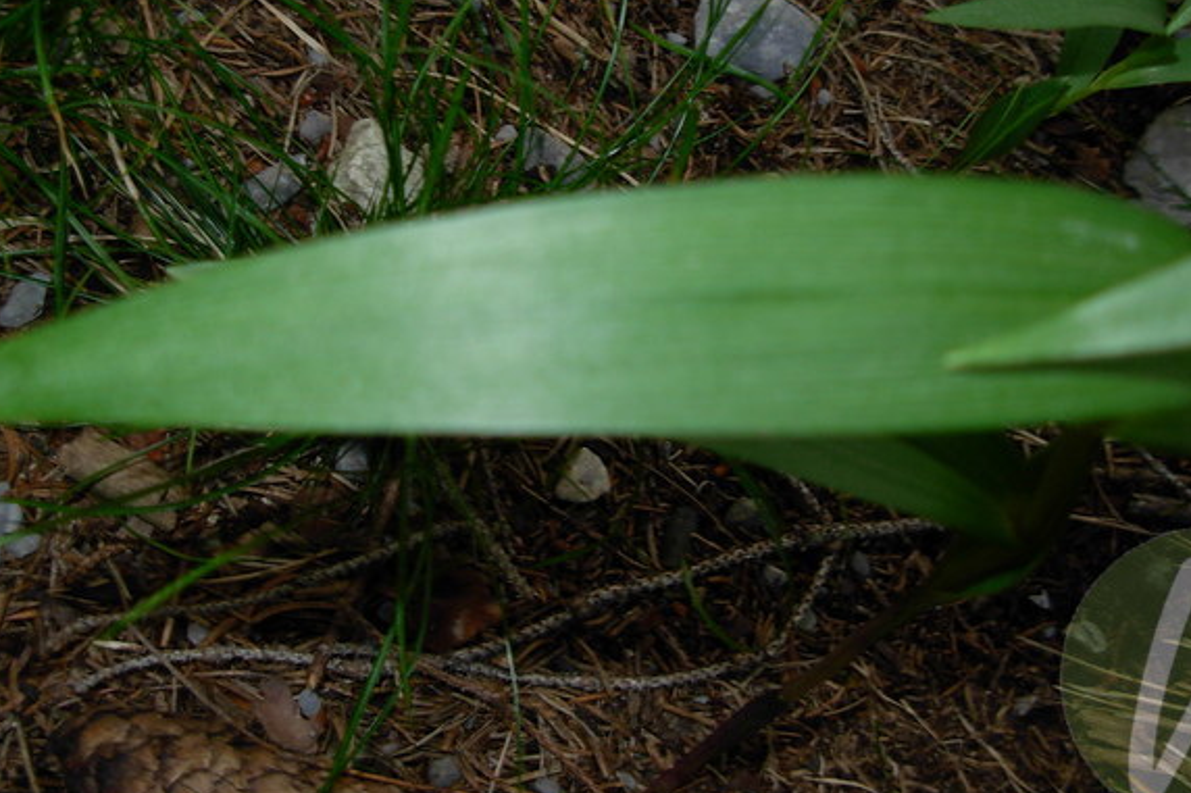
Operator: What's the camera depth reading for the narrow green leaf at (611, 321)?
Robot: 13.7 cm
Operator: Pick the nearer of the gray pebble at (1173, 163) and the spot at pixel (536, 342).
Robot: the spot at pixel (536, 342)
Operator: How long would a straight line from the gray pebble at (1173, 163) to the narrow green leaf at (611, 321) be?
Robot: 18.7 cm
